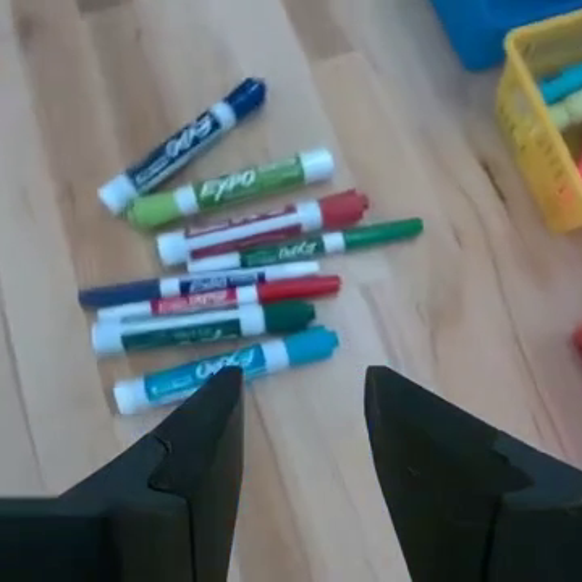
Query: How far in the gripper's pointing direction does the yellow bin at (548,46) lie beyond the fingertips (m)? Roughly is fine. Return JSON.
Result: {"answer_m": 0.22}
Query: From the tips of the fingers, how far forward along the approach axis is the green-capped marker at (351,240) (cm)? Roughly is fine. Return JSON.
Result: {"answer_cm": 19}
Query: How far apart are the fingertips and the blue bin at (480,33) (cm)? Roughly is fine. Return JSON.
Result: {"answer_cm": 28}
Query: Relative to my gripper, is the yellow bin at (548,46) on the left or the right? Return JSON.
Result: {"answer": "right"}
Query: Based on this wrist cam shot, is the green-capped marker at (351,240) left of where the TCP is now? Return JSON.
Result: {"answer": false}
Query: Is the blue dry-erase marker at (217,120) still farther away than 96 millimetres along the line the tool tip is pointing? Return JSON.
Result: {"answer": true}
